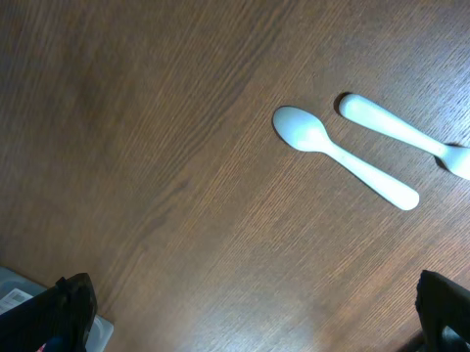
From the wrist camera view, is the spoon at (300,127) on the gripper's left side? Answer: no
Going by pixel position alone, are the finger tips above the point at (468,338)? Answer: yes
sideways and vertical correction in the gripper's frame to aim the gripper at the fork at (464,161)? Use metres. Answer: right: 0.189; down: 0.033
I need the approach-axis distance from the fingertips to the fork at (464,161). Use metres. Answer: 0.186
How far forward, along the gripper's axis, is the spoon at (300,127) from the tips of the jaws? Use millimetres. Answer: 203
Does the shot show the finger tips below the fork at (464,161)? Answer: yes
